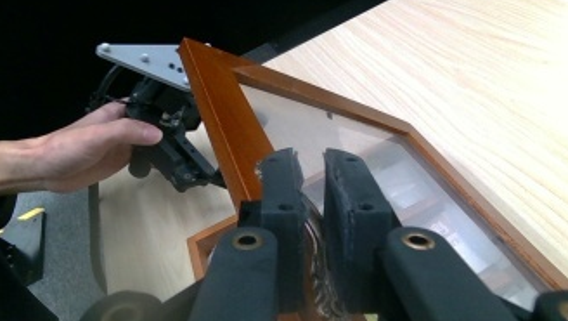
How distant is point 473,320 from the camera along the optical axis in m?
0.053

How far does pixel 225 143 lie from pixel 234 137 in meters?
0.011

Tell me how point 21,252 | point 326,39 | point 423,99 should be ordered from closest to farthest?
point 423,99, point 326,39, point 21,252

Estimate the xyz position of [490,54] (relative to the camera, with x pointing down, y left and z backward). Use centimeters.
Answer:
(-11.5, -22.6, -41.2)

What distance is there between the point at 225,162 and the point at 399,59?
0.366m

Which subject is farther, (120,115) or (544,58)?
(544,58)

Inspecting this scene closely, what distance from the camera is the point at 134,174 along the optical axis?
1.182 ft

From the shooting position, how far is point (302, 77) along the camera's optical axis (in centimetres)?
48.1

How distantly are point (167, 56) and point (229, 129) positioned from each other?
0.525 ft

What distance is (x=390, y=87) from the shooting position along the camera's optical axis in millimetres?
424

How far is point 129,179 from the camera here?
44.5 cm

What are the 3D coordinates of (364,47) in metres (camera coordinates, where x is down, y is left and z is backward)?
(-0.145, -0.103, -0.484)

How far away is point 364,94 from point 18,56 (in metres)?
0.696

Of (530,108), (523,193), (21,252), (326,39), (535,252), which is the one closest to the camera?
(535,252)

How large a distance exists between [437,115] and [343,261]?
1.105 feet

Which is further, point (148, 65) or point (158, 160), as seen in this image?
point (158, 160)

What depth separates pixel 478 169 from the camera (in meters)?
0.330

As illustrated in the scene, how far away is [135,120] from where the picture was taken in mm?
308

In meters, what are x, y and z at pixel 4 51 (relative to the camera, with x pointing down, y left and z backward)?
(-0.211, 0.540, -0.709)

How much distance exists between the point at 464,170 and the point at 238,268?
1.032ft

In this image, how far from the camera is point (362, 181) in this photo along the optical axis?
8.9cm

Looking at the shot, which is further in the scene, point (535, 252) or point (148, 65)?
point (148, 65)

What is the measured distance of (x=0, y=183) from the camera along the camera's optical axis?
12.89 inches
